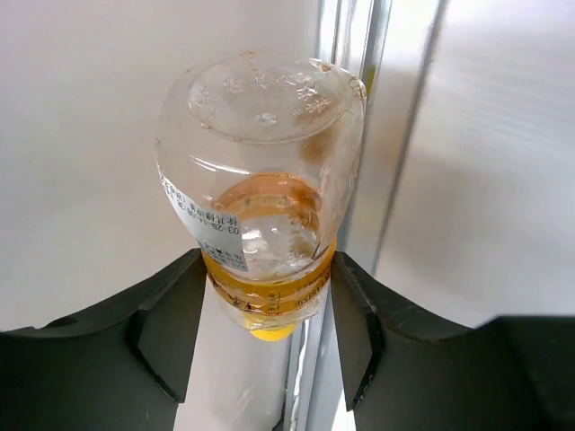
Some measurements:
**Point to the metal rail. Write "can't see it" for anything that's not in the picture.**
(374, 156)

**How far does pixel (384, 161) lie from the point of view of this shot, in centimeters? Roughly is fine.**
17 centimetres

